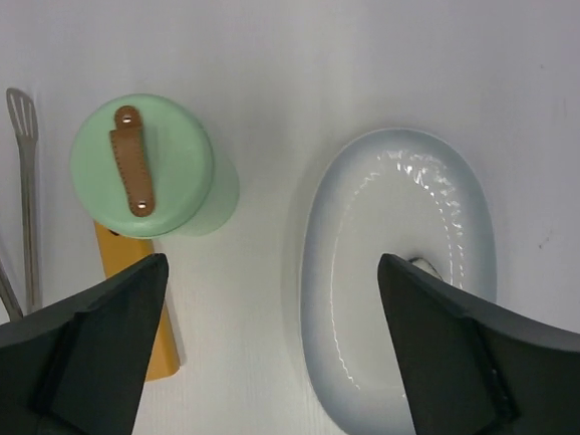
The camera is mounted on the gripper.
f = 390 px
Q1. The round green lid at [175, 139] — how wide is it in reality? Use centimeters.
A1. Best guess: 10.4 cm.

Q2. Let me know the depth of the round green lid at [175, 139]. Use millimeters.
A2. 282 mm or so.

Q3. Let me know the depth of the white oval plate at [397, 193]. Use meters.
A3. 0.416 m.

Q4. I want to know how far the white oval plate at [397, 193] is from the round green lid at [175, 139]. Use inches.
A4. Just about 9.6 in.

